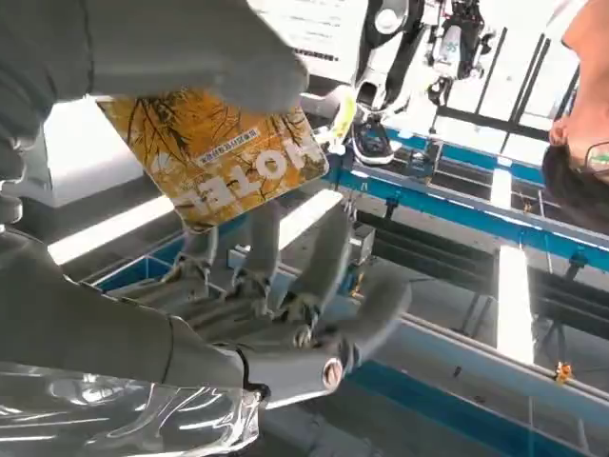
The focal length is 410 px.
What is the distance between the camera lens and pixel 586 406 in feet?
6.62

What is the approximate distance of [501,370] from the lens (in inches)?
84.35

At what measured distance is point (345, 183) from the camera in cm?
459.8

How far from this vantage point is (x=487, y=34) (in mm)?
3606

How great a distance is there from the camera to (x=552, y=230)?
400.3cm

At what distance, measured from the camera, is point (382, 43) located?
158.5cm
